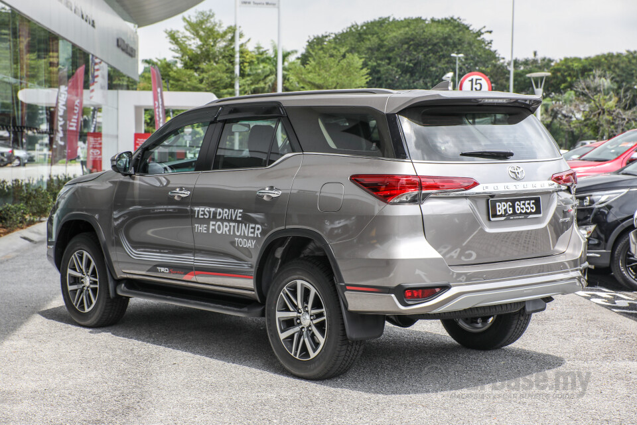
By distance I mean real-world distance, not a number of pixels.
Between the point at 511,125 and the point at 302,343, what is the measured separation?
6.37 ft

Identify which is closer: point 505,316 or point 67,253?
point 505,316

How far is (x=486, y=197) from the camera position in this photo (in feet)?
14.1

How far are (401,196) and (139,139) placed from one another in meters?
21.7

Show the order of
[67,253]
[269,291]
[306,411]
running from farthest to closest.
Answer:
1. [67,253]
2. [269,291]
3. [306,411]

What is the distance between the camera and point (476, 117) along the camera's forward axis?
4520 mm

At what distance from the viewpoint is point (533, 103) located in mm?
4746

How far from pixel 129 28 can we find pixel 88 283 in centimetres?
2987

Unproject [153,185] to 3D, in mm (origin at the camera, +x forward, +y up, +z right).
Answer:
(5715, 211, -1298)

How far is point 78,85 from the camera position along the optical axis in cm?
2181

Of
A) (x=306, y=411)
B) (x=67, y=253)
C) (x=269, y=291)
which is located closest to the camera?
(x=306, y=411)

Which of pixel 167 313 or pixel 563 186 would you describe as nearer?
pixel 563 186

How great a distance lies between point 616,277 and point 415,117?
16.8 feet

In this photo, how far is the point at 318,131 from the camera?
471cm

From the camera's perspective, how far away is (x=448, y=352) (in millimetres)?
5422

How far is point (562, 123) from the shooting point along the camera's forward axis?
6216cm

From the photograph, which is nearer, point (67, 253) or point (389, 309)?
point (389, 309)

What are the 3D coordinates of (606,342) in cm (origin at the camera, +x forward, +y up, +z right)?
(567, -101, 225)

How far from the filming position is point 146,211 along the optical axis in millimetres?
5707

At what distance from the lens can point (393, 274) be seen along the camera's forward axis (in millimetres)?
4078

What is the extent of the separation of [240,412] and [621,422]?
2.04 metres

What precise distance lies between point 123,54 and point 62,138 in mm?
13348

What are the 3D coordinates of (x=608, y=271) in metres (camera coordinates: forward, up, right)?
(9.90, -0.80, 3.95)
